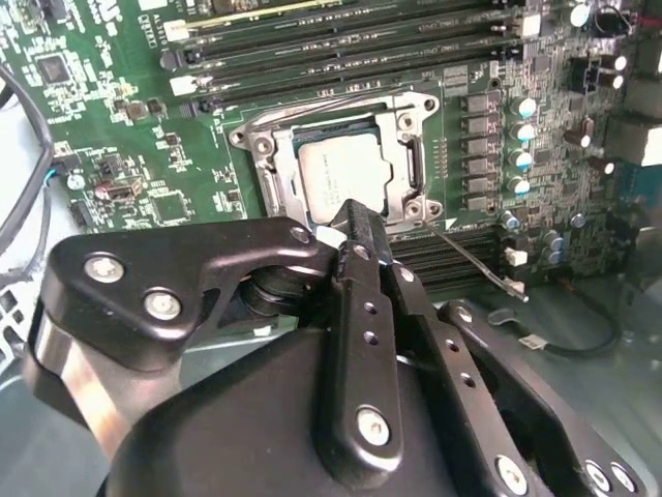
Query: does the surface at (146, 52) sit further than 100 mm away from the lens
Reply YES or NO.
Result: YES.
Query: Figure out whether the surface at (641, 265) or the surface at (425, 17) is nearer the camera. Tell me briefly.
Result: The closer one is the surface at (425, 17).
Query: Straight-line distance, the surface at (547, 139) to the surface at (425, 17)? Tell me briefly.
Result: 90 mm
